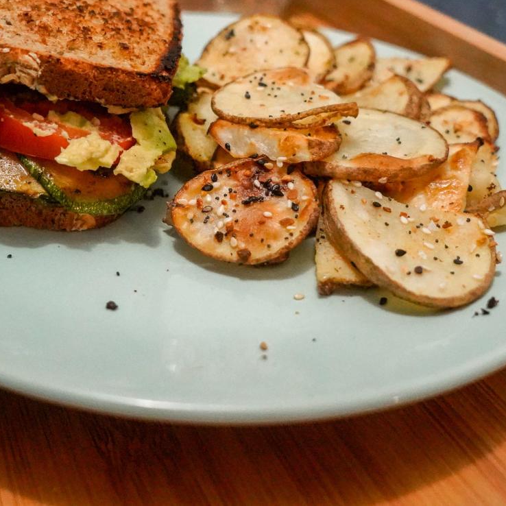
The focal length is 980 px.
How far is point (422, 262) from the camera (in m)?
0.323
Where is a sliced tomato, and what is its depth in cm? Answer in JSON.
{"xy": [46, 132], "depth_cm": 35.2}
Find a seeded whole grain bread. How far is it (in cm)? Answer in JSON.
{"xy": [60, 31], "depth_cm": 37.1}
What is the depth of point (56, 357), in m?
0.298
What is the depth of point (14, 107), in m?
0.361
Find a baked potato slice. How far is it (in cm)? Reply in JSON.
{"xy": [411, 246], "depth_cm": 32.8}
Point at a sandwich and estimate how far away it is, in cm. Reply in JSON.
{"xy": [35, 98], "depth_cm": 36.8}
